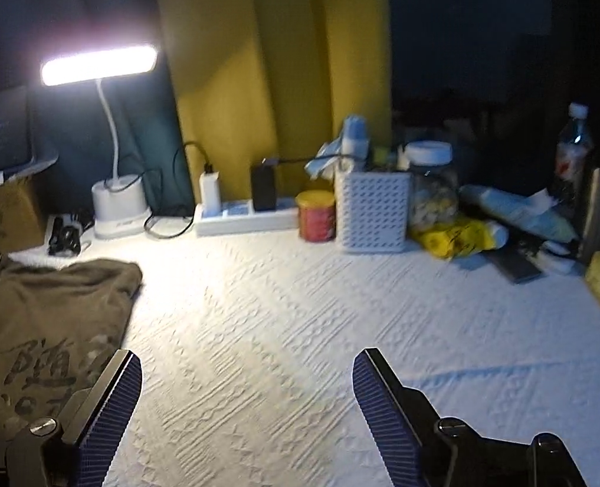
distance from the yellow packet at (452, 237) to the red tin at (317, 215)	191 mm.
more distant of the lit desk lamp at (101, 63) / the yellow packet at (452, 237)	The yellow packet.
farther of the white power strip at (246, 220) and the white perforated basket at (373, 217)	The white power strip.
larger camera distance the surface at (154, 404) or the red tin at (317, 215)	The red tin at (317, 215).
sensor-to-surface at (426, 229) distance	483 mm.
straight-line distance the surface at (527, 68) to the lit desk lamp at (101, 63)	911 mm.
